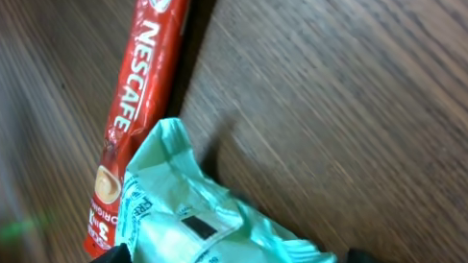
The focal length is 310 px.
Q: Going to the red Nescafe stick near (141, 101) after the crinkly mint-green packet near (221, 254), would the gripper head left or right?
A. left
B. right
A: A.
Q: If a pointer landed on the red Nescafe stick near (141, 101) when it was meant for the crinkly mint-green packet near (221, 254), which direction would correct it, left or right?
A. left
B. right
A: B.
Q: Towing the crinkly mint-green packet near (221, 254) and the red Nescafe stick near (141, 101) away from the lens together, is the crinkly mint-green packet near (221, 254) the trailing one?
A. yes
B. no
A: A.
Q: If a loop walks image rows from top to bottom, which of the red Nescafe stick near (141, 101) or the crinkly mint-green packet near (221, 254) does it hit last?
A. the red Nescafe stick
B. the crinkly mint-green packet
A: B.
